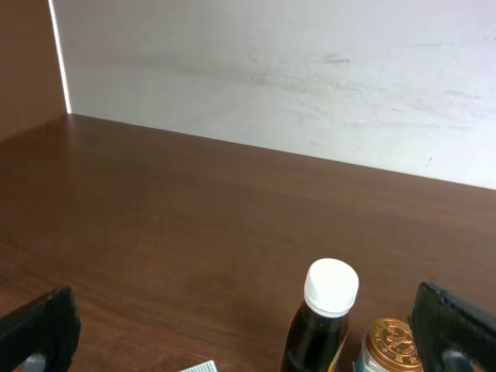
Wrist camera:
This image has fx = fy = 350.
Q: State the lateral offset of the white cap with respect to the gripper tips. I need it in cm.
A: Approximately 4.8 centimetres right.
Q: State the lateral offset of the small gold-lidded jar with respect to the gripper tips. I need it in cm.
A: Approximately 9.3 centimetres right.
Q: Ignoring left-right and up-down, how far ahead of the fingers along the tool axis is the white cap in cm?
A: That'd be 8.2 centimetres.
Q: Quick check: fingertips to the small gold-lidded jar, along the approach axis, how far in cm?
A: 8.2 centimetres in the pointing direction.
